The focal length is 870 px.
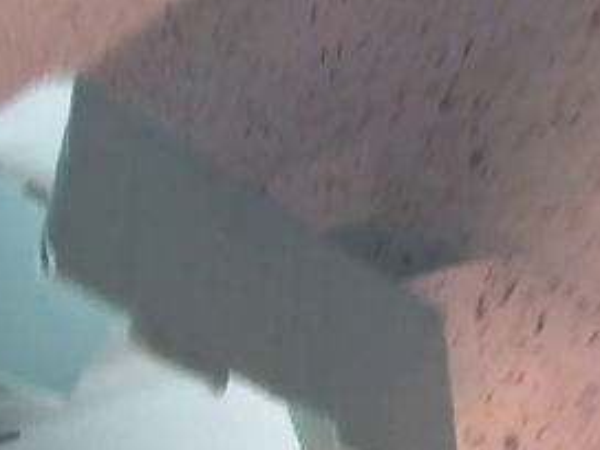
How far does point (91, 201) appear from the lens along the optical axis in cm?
12.8

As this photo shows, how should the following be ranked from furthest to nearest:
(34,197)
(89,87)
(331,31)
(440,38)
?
(331,31), (440,38), (34,197), (89,87)

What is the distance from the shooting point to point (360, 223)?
235mm

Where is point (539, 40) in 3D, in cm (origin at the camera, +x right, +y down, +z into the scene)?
(5.7, -4.4, 20.1)

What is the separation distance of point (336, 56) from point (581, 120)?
0.081 m

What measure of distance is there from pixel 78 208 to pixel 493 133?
0.380 ft

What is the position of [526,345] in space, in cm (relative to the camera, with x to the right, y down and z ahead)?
(5.2, 2.7, 19.6)

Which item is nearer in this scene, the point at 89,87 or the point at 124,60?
the point at 89,87

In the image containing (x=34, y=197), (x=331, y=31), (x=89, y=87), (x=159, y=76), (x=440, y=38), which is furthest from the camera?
(x=159, y=76)

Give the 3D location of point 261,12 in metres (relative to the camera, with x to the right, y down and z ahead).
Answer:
(-0.012, -0.068, 0.273)

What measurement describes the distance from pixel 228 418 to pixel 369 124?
0.092 metres

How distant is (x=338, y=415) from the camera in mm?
156

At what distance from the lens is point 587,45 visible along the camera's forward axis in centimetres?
19.2

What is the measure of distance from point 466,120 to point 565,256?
4.4cm

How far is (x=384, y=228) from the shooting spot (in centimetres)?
22.9

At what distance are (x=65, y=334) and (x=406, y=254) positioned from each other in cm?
9.0

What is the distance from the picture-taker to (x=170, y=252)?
13.6cm

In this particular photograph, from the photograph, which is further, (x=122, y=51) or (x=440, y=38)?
(x=122, y=51)

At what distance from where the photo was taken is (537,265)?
0.196 metres

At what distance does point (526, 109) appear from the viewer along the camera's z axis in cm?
20.2

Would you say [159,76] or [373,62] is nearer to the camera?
[373,62]

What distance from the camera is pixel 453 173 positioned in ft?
0.706
